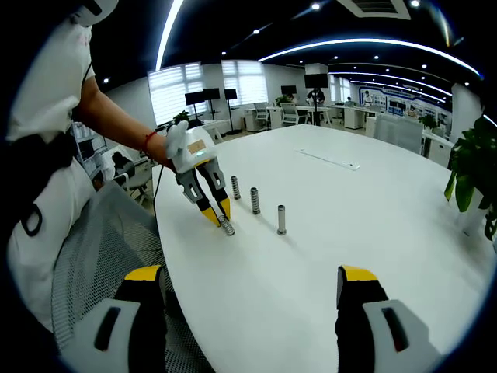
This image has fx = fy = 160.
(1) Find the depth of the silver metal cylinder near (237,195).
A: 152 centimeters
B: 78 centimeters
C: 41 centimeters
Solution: C
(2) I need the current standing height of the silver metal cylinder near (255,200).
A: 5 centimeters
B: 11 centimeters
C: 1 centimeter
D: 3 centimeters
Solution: A
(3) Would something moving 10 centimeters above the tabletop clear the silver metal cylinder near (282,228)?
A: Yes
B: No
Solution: A
